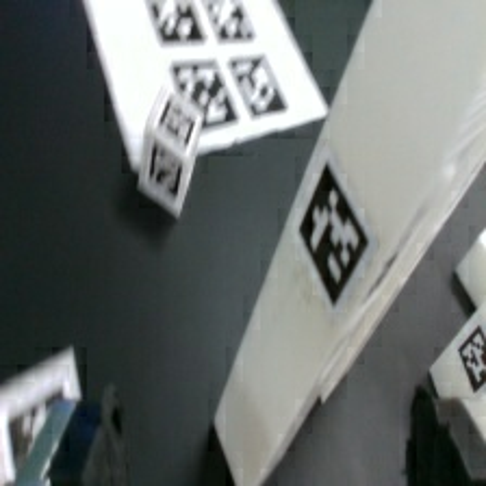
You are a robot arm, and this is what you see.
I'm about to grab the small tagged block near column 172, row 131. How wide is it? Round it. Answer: 3 cm
